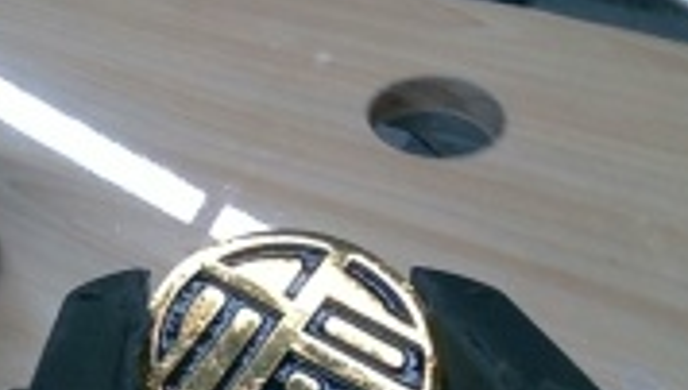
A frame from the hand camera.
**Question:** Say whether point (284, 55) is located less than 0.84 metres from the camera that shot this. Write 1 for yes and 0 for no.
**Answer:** 1

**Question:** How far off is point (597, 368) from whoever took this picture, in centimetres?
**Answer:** It's about 24.4 centimetres away.

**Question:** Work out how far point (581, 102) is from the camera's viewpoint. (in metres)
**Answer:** It's roughly 0.336 metres from the lens.

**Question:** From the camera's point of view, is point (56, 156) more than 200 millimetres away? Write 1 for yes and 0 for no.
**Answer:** 1

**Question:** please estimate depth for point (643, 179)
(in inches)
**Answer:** Depth: 12.0 inches.

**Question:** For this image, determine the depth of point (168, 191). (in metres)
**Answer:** Somewhere near 0.290 metres.

